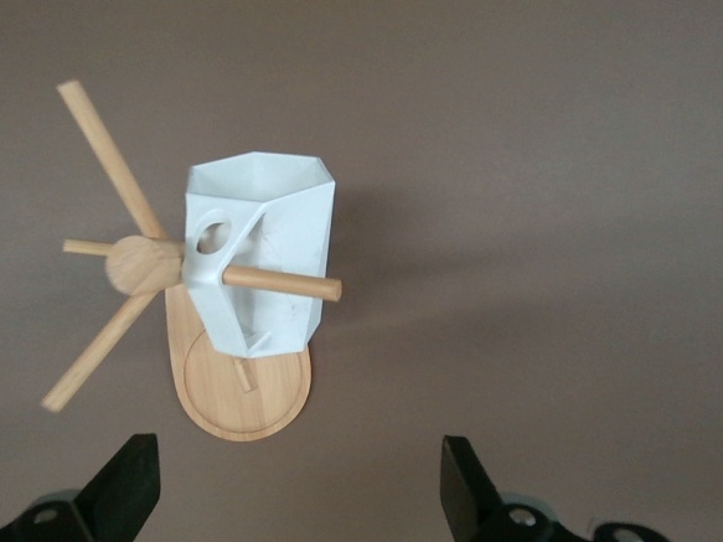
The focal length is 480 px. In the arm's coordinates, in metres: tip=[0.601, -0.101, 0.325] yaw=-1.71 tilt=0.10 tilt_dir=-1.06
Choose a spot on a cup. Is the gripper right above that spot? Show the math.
Cup: at (262, 247)
Where the gripper would land: (296, 335)
Offset right in the picture ≈ -0.017 m
Offset up in the picture ≈ 0.077 m
Picture right, in the arm's axes = (cos(yaw), sin(yaw)) = (cos(-1.71), sin(-1.71)) = (-0.139, -0.990)
Picture up, in the arm's axes = (-sin(yaw), cos(yaw)) = (0.990, -0.139)
Move = offset right · picture right + offset up · picture up = -0.017 · (-0.139, -0.990) + 0.077 · (0.990, -0.139) = (0.079, 0.006) m
Goal = tip + move = (0.601, -0.101) + (0.079, 0.006) = (0.680, -0.095) m
Length of the move = √(0.079² + 0.006²) = 0.079 m
Lined up (within 0.02 m)? 0.079 ≥ 0.02, so no
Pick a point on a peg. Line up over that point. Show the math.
Peg: at (289, 283)
Where the gripper would land: (296, 335)
Offset right in the picture ≈ -0.003 m
Offset up in the picture ≈ 0.060 m
Picture right, in the arm's axes = (cos(yaw), sin(yaw)) = (cos(-1.71), sin(-1.71)) = (-0.139, -0.990)
Picture up, in the arm's axes = (-sin(yaw), cos(yaw)) = (0.990, -0.139)
Move = offset right · picture right + offset up · picture up = -0.003 · (-0.139, -0.990) + 0.060 · (0.990, -0.139) = (0.060, -0.005) m
Goal = tip + move = (0.601, -0.101) + (0.060, -0.005) = (0.661, -0.106) m
Length of the move = √(0.060² + (-0.005)²) = 0.060 m
Lined up before moving (within 0.02 m)? 0.060 ≥ 0.02, so no
